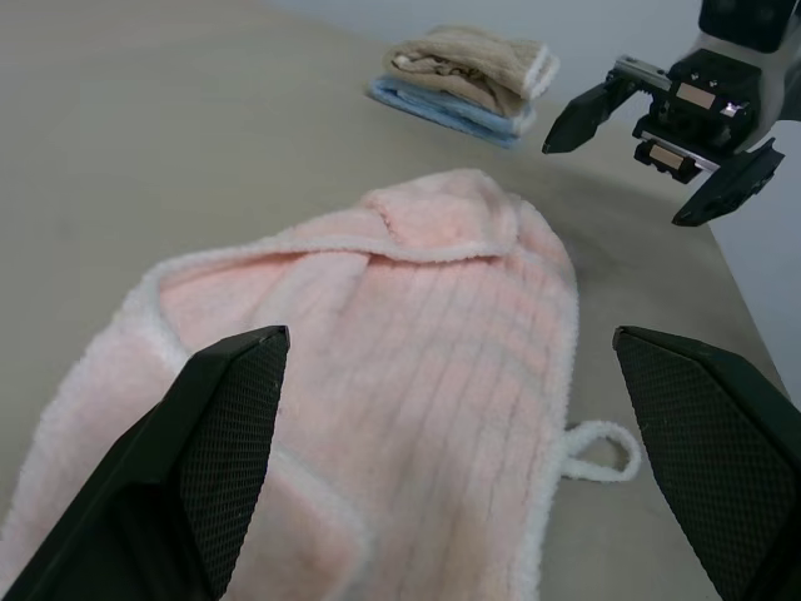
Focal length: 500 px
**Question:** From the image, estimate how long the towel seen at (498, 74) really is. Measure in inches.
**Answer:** Roughly 5.3 inches

